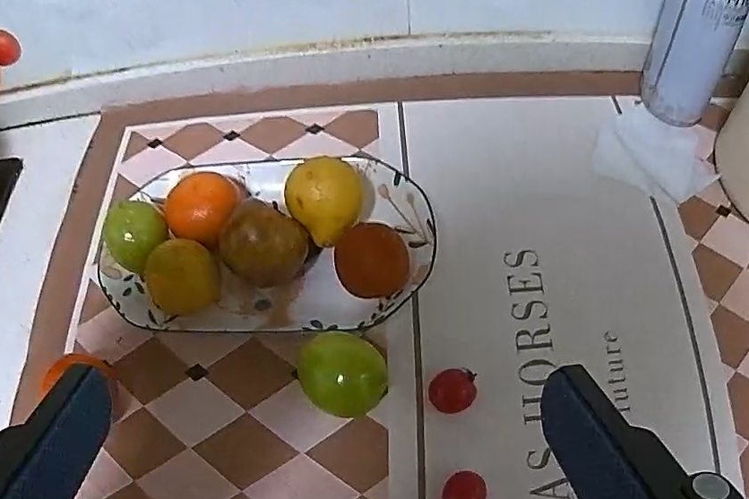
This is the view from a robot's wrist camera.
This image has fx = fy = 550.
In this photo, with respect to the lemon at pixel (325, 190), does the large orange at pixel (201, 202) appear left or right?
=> Left.
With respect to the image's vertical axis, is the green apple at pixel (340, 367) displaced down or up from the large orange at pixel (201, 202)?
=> Down.
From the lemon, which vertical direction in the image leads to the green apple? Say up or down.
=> Down.
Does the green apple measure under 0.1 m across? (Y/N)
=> Y.
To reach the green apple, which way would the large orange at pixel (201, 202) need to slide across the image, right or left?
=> Right.
